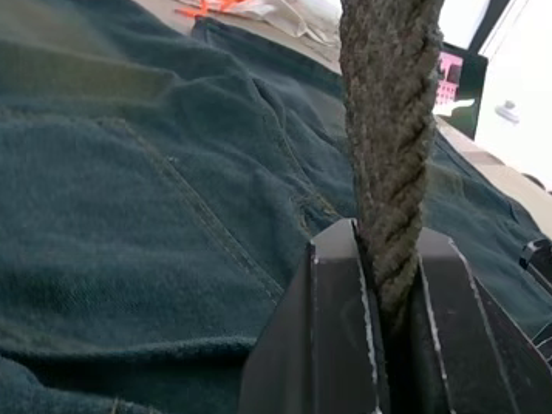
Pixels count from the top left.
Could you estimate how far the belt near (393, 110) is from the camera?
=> ~6.9 centimetres
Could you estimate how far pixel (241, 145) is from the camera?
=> ~34.4 centimetres
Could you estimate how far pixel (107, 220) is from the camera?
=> ~23.1 centimetres
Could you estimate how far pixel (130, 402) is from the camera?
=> ~16.2 centimetres
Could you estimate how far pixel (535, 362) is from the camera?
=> ~6.3 centimetres
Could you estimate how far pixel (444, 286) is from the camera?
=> ~6.9 centimetres
